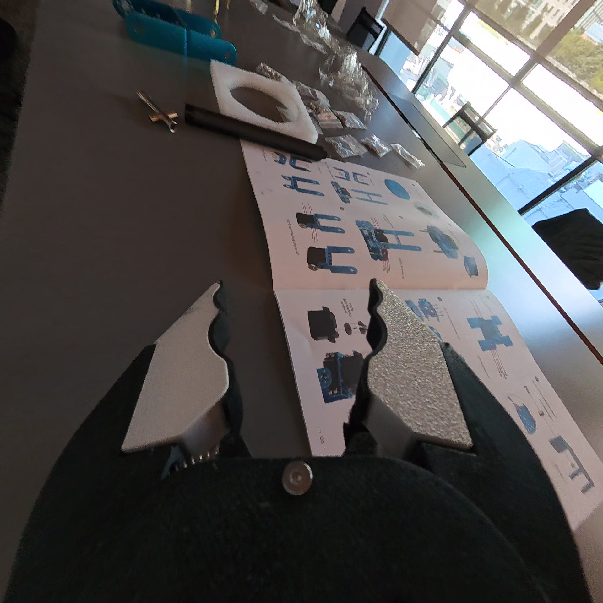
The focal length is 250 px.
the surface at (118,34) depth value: 0.29 metres.
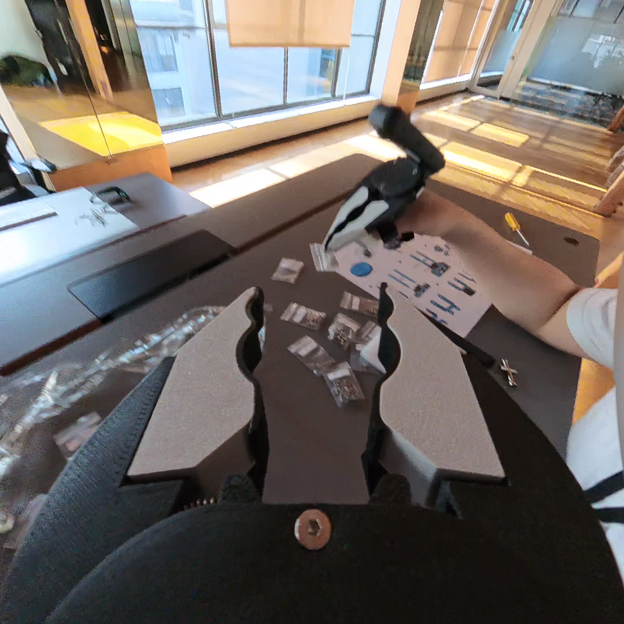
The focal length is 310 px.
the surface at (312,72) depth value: 4.70 metres.
